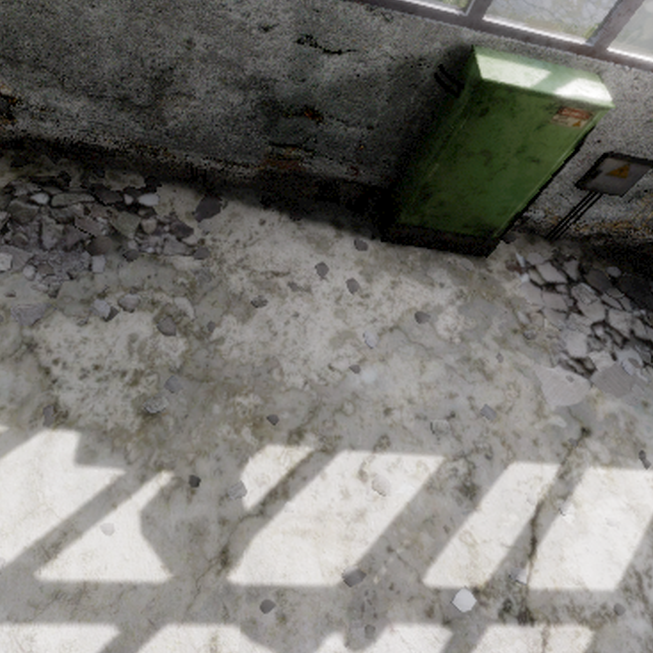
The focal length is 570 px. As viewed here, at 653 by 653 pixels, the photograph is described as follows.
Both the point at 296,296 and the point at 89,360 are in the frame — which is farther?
the point at 296,296

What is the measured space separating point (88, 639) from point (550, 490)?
423cm

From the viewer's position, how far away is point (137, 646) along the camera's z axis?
446 centimetres

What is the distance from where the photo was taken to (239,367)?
5.60 m

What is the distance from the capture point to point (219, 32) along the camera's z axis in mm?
4762

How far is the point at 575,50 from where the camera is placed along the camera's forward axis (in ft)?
16.6

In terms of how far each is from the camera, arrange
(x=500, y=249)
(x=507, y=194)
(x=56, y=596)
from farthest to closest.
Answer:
(x=500, y=249) > (x=507, y=194) > (x=56, y=596)

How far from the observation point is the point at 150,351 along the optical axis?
5.43 meters

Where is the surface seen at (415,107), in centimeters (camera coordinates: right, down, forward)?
(91, -226, 559)

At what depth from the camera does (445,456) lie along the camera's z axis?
5788 millimetres

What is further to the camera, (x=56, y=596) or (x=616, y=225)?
(x=616, y=225)

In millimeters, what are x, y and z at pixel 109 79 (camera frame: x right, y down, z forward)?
(-2108, -2407, 5176)

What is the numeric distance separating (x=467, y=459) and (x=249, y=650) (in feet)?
8.29

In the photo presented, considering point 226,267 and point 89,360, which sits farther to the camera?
point 226,267

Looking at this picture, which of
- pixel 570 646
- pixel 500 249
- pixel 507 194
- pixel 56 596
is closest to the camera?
pixel 56 596

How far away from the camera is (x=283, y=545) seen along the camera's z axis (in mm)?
5029

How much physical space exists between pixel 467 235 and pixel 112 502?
4.67 meters

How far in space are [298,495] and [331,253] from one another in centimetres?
266

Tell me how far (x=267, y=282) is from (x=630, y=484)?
4284 millimetres

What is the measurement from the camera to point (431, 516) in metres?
5.48

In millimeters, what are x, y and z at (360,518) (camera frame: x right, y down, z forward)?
(289, 1623, 5299)

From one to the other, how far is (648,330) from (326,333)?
4.16m

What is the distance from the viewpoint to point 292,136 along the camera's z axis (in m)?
5.90
